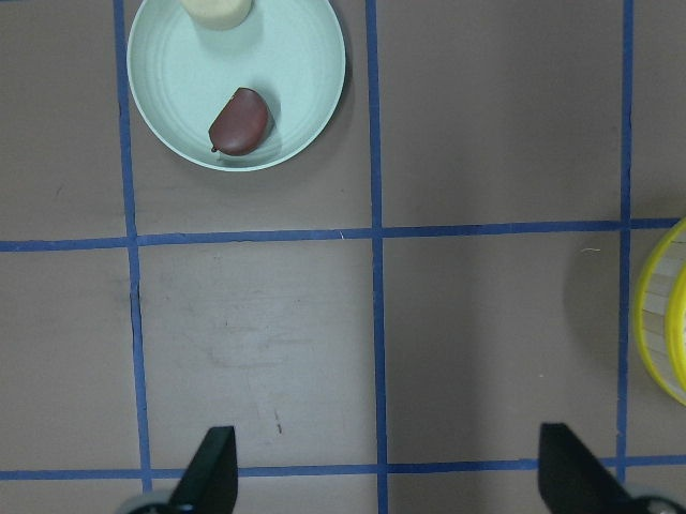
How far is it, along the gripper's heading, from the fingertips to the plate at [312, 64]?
Roughly 333mm.
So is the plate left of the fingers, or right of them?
Left.
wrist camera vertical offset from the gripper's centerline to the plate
208mm up.
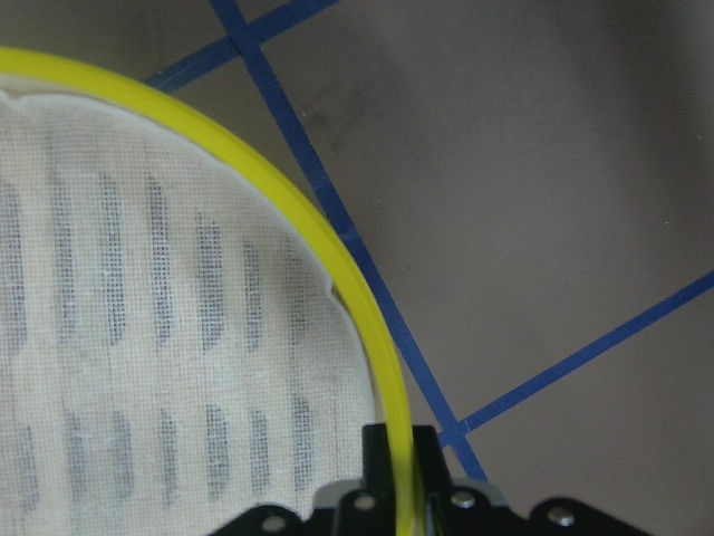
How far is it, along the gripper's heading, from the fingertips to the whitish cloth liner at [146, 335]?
Roughly 13mm.
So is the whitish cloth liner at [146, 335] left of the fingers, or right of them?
Left.
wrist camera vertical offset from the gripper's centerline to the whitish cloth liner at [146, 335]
36mm up.
